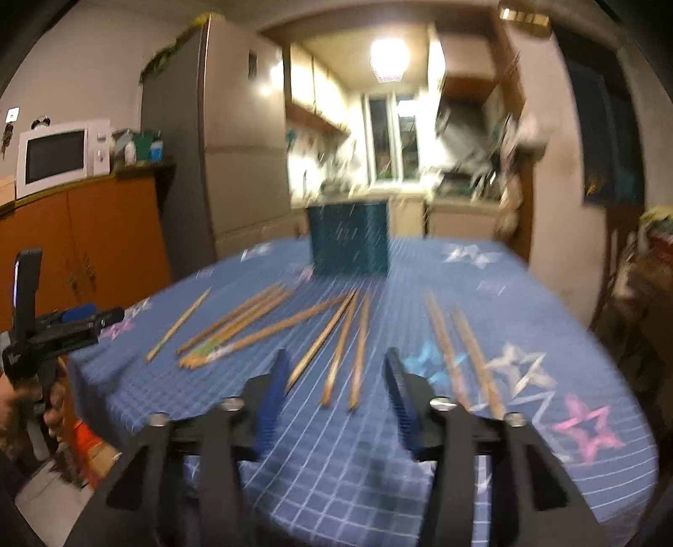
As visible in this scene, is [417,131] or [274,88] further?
[417,131]

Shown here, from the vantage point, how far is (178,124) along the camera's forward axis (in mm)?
782

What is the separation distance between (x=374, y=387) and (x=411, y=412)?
139 mm

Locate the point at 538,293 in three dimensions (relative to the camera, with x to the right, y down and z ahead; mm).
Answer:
(331, 12, 329)

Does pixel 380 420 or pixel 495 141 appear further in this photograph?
pixel 495 141

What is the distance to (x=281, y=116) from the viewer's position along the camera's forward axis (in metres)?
1.131

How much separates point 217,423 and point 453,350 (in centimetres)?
23.5

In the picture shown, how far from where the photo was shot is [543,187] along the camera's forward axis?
0.945 m

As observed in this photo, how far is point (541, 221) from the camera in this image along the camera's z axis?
1.010 metres

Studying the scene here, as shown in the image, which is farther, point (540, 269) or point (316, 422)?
point (540, 269)

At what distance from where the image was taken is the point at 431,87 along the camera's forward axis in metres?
2.022

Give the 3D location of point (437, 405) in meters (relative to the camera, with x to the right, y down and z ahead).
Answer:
(0.033, 0.038, 0.072)

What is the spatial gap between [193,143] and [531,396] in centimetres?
115.0

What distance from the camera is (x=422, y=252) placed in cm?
59.9

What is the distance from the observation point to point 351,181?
10.915ft

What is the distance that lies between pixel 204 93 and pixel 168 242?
2.274 feet

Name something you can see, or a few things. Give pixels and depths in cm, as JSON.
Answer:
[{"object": "holder", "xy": [348, 238], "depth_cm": 43.9}]

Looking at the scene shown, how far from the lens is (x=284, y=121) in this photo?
1.156 metres
